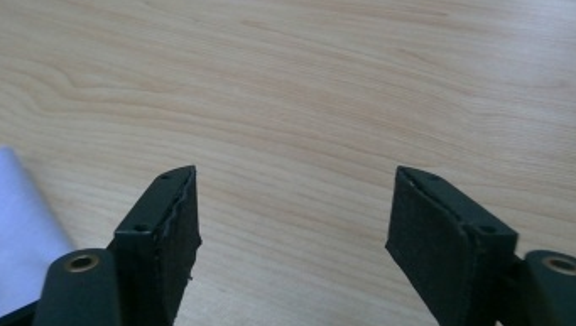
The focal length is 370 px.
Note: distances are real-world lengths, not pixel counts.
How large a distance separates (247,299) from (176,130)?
0.10m

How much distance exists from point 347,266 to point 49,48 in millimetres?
253

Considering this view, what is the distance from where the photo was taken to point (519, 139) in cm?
19.8

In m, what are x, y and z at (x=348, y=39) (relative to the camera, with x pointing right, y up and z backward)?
(0.041, 0.085, -0.257)

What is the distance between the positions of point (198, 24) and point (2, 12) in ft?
0.56

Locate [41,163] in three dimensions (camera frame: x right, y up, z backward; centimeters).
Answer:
(-13.1, 0.0, -18.4)

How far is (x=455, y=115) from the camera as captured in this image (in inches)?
8.23

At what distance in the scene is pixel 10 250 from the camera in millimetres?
144

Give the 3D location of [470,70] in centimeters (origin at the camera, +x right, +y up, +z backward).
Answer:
(11.2, 5.7, -23.5)

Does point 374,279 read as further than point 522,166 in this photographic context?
No

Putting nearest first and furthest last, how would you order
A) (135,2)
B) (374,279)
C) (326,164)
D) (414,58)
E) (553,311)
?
(553,311) → (374,279) → (326,164) → (414,58) → (135,2)

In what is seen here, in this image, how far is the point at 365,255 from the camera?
0.15 m

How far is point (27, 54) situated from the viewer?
0.25 meters

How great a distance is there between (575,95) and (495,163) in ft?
0.26

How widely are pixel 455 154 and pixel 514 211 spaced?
0.123 ft

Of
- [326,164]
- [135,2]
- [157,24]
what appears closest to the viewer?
[326,164]

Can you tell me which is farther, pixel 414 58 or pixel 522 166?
pixel 414 58

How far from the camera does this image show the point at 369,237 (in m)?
0.16

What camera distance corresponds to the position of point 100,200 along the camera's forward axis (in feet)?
0.56

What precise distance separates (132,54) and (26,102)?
0.07 m

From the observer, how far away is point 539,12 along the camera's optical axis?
0.920 feet

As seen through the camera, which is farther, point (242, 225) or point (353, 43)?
point (353, 43)

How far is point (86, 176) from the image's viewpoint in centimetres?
17.9
